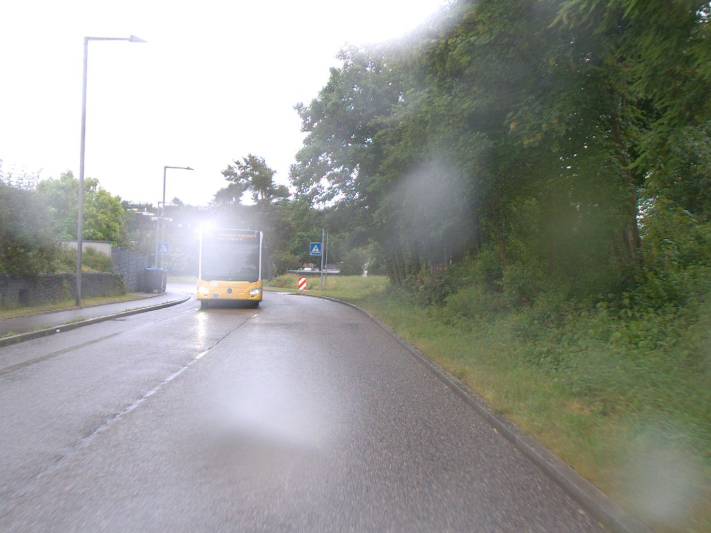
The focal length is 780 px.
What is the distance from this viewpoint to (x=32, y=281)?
22.9 meters

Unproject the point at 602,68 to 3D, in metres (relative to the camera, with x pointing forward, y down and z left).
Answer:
(13.04, -3.15, -4.11)

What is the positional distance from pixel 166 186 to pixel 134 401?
46.4 meters

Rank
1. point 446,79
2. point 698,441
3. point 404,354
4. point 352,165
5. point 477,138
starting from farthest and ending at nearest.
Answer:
point 352,165, point 446,79, point 404,354, point 477,138, point 698,441

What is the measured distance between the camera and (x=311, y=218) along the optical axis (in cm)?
3899

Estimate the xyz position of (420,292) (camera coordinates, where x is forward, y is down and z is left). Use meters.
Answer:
(27.22, 0.84, -2.28)

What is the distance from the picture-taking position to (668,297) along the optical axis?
12623 mm

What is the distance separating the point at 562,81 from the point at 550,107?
2614 mm

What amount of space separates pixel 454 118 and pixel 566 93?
2.19m

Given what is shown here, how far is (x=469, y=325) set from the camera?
17.3 metres

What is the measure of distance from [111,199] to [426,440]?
43.4 meters

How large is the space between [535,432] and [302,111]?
30.0 meters

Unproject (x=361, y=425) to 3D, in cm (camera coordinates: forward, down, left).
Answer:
(762, 148, -6)

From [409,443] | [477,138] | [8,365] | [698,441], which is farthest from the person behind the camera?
[477,138]

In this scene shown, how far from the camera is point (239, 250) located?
3094cm

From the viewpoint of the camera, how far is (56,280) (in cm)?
2515

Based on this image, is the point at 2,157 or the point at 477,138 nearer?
the point at 477,138

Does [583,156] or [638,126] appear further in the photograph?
[638,126]

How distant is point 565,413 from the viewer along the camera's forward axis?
7.43 m

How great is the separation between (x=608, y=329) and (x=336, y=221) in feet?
80.0

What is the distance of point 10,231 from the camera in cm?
2099

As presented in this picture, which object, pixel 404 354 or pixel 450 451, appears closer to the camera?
pixel 450 451

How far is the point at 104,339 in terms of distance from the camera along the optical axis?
1584 cm
